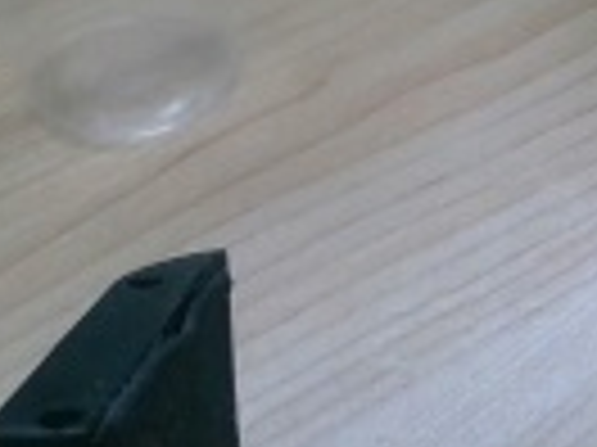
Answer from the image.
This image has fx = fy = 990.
Operator: what depth is the spot at (219,15) at
(in cm) A rough figure will do. Answer in a sentence.
Robot: The spot at (219,15) sits about 22 cm away.
Operator: Which is closest to the camera between the spot at (205,151) and the spot at (427,331)? Answer in a sentence.
Robot: The spot at (427,331) is closest.
Operator: Which has more distance from the camera: the spot at (345,218) or the spot at (431,377)? Tell me briefly.
Robot: Probably the spot at (345,218).
Operator: Depth of the spot at (187,119) from the viewer? (in cm) A rough figure will do. Answer in a sentence.
Robot: It's about 23 cm away.
Operator: distance from camera to the spot at (33,250)? (in cm) A rough figure will do. Answer in a sentence.
Robot: I'd say 21 cm.
